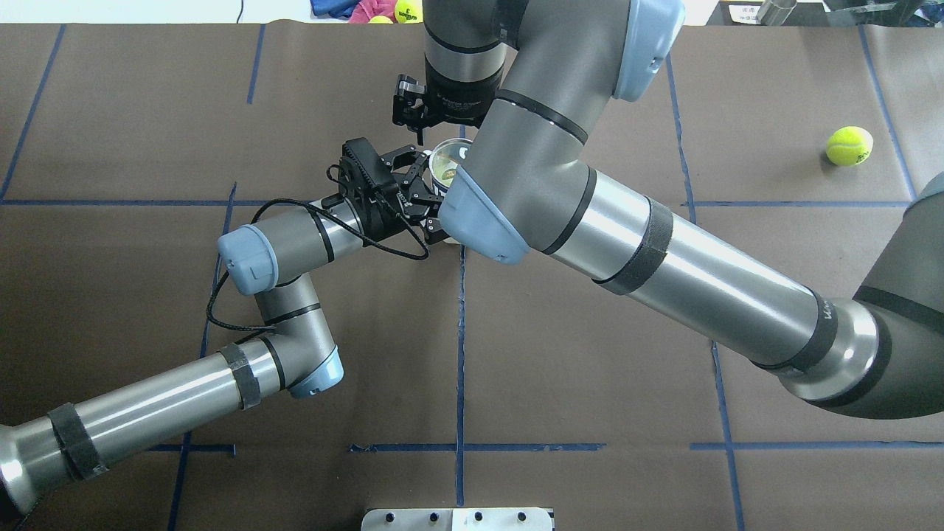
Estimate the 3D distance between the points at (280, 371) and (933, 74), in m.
1.292
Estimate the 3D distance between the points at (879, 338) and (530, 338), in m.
0.472
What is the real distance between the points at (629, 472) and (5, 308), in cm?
99.9
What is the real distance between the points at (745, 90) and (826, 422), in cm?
60.8
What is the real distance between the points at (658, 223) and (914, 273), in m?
0.238
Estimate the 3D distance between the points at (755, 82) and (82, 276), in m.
1.247
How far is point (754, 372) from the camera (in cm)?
79.7
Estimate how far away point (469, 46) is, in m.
0.416
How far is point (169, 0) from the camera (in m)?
1.201
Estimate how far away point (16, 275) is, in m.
0.839
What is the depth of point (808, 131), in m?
0.951
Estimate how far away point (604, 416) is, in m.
0.774
